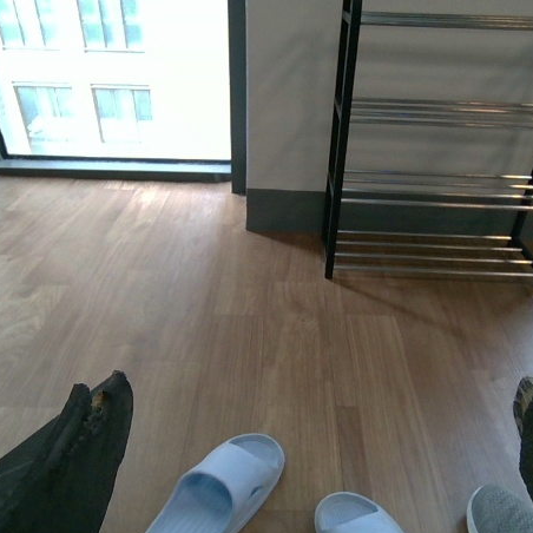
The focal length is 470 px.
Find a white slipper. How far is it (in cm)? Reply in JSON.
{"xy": [215, 498], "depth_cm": 56.0}
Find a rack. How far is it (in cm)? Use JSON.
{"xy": [519, 195], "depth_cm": 114.3}
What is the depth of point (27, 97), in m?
1.770
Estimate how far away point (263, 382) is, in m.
0.779
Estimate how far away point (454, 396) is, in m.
0.759
